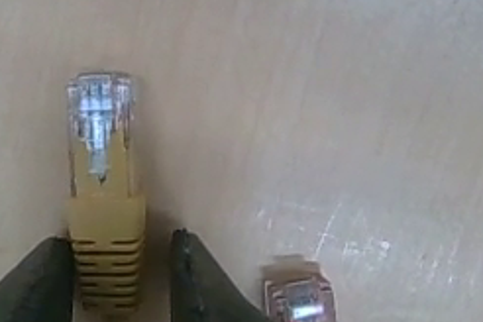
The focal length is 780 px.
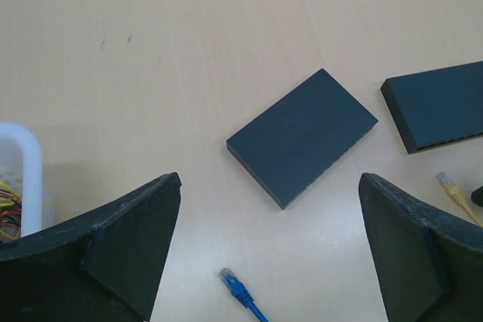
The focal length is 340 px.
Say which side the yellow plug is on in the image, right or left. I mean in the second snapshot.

Right

